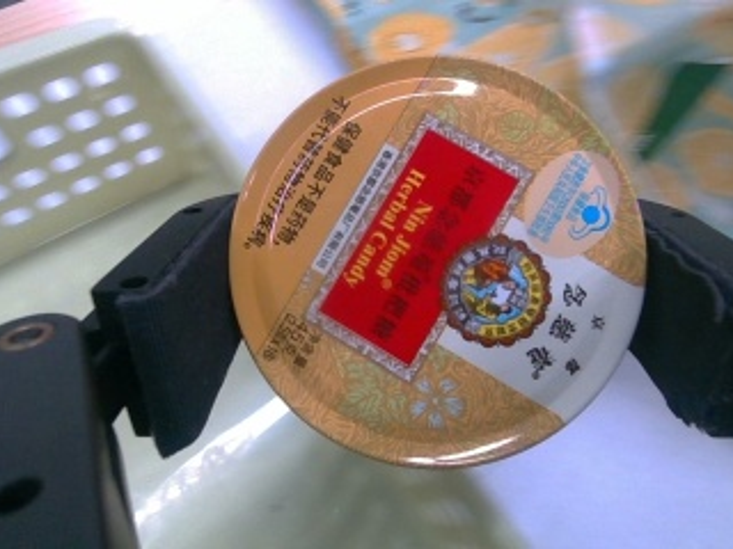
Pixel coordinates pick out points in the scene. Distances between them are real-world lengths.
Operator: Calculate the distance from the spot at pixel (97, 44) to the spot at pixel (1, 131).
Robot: ~4.9 centimeters
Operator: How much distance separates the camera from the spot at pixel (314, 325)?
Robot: ~7.7 centimeters
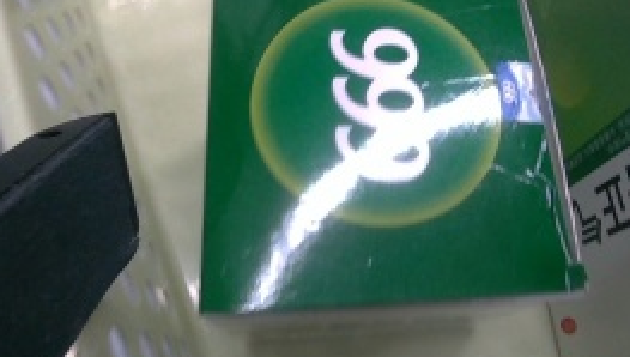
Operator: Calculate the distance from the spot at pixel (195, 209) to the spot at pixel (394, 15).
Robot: ~10.0 centimeters
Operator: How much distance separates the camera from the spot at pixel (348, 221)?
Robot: ~10.2 centimeters
